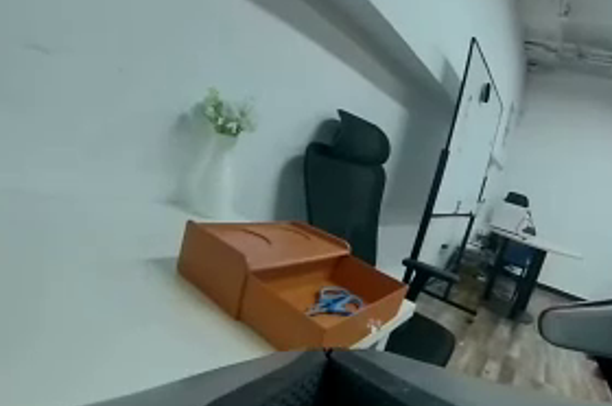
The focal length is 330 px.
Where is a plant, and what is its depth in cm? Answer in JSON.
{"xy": [228, 118], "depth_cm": 76.2}
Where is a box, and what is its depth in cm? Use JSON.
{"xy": [263, 269], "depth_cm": 40.9}
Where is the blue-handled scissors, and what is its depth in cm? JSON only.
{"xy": [335, 300], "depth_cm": 49.9}
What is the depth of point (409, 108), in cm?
181.3
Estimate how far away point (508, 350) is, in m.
2.22
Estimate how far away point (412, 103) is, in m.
1.81
